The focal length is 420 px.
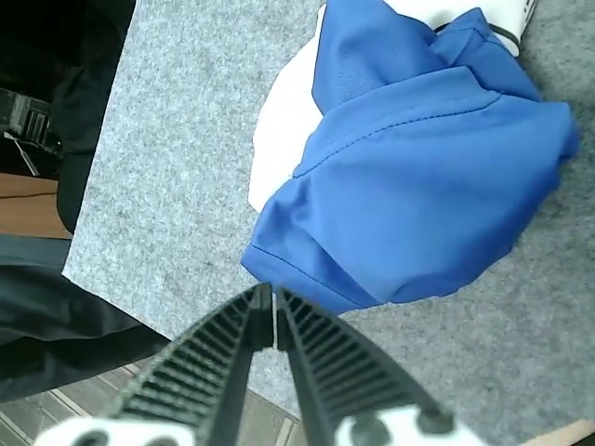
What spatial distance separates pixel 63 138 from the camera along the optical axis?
30.91 inches

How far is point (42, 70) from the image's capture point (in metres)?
1.324

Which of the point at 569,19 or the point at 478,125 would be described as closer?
the point at 478,125

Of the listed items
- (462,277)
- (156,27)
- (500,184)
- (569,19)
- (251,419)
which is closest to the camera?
(500,184)

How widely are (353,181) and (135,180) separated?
252 millimetres

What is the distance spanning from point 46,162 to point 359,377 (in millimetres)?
1411

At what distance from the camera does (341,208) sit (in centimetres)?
20.4

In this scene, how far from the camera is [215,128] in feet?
1.134

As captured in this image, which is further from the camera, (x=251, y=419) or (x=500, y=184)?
(x=251, y=419)

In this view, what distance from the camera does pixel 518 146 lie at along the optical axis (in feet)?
0.510

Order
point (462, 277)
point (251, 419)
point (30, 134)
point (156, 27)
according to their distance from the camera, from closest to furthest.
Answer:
point (462, 277), point (156, 27), point (251, 419), point (30, 134)

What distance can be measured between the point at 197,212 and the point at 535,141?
261 millimetres

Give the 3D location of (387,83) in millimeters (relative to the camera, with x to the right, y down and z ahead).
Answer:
(44, -67, 201)

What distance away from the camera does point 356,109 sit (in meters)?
0.200

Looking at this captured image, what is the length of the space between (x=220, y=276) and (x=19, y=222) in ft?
3.677

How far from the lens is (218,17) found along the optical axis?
1.136 feet

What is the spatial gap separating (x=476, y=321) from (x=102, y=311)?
652mm

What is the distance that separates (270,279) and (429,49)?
150 millimetres

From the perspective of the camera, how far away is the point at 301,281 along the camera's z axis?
9.72 inches

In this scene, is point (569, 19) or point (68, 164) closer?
point (569, 19)

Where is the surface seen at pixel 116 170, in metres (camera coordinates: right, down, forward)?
(-0.165, -0.049, 0.389)

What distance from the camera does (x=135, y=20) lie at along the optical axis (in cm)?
38.2

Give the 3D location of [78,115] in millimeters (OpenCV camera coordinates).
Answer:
(-392, -195, 761)
